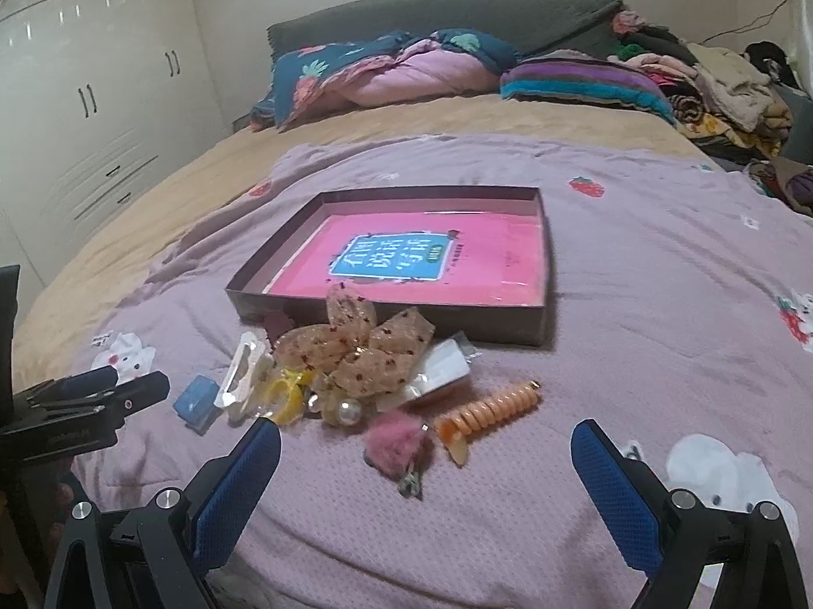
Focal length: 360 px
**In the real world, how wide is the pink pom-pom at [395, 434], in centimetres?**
3.4cm

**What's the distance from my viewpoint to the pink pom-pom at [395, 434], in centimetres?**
20.5cm

